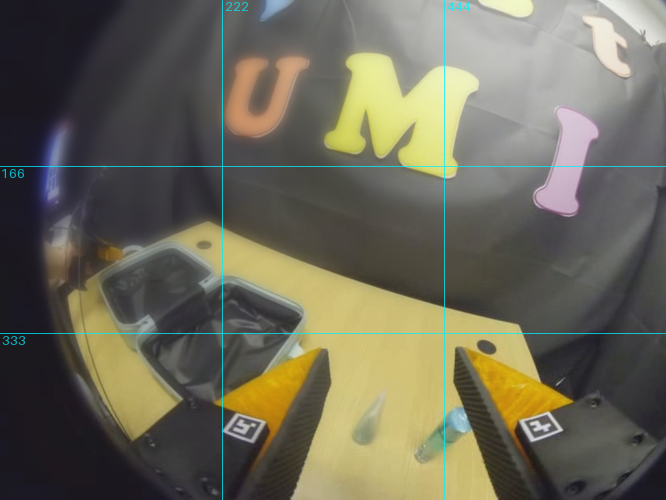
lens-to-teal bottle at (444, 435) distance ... 0.246 m
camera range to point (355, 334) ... 0.585 m
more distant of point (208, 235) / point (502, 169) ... point (208, 235)
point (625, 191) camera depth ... 0.462 m
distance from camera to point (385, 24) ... 0.565 m
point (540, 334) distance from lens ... 0.657 m
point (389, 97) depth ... 0.628 m
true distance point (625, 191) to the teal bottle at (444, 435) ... 0.809 m
